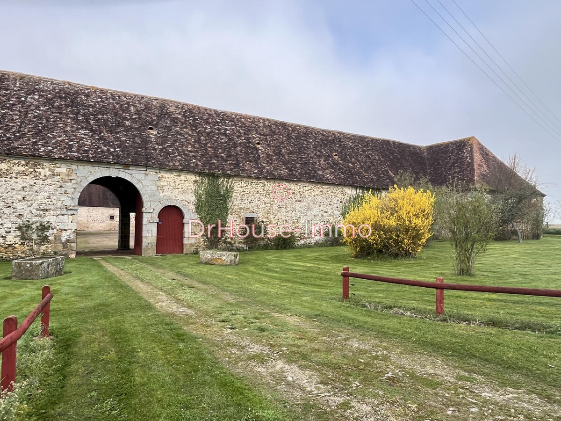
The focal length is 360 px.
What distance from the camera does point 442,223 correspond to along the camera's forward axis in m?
17.2

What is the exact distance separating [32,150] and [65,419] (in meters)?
13.4

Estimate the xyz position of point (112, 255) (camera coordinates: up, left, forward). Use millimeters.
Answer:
(-1964, 7394, 16031)

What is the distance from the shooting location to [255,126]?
20.4m

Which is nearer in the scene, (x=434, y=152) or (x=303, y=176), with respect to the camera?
(x=303, y=176)

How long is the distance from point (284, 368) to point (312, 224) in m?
15.8

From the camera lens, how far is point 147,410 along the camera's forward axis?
2.99 metres

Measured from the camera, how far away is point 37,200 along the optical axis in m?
13.6

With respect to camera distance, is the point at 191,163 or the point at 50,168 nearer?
the point at 50,168

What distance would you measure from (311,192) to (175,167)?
715cm

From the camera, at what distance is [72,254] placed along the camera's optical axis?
14.2 metres

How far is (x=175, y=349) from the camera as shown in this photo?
4.39 m

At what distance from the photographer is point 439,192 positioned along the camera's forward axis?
695 inches

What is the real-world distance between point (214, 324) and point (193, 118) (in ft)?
48.8

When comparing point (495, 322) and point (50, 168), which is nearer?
point (495, 322)

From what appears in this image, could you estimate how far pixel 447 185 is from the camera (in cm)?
2353

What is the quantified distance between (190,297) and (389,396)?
4907mm

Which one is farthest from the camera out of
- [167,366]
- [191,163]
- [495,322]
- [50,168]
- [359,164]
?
[359,164]

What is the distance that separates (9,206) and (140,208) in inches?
188

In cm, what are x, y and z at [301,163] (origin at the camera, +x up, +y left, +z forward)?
(251, -112, 1964)

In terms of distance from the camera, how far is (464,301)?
7.00 m

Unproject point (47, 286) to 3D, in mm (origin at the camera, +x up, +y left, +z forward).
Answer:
(-997, 3058, 4781)

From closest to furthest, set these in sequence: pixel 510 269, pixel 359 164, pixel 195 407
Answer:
pixel 195 407
pixel 510 269
pixel 359 164
